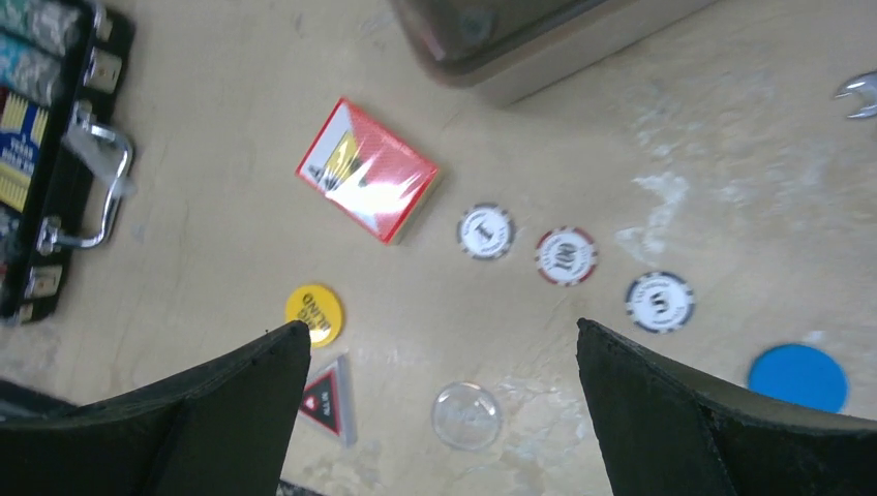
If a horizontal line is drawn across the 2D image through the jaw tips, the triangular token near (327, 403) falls below it.
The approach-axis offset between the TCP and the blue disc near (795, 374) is 4.8 cm.
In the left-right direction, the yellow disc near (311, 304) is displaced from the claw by 10.3 cm left.
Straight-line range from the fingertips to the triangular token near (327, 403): 23.8 cm.
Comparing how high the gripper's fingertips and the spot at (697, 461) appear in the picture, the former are higher.
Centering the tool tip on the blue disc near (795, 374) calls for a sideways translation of 21.3 cm right.
